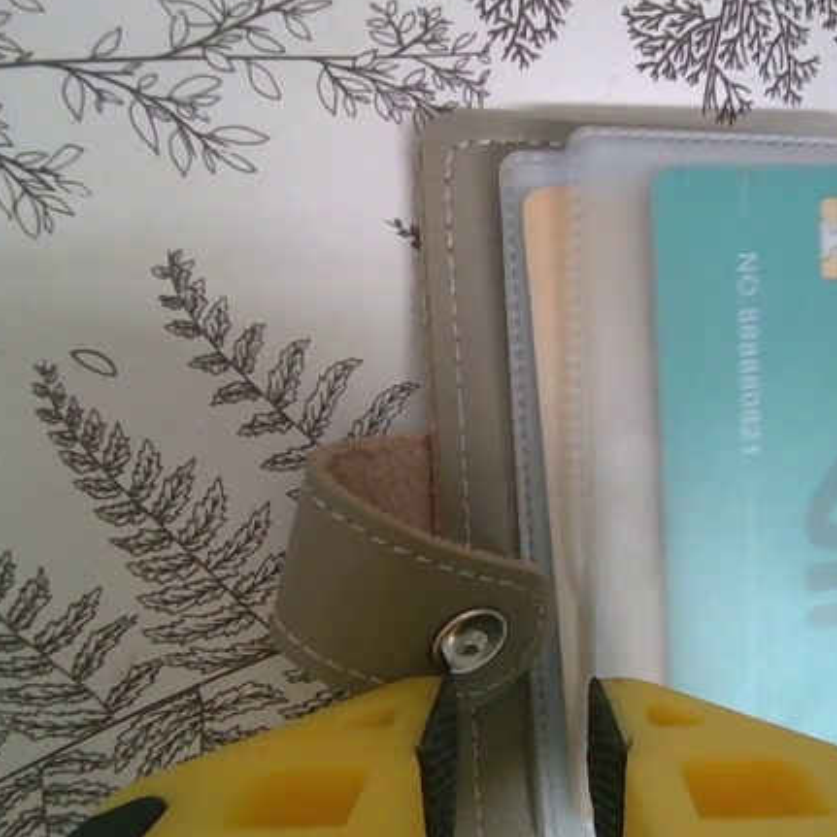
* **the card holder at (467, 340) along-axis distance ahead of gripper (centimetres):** 2.8
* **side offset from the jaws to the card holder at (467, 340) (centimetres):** left by 0.8
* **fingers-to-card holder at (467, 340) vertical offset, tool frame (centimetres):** up by 3.9
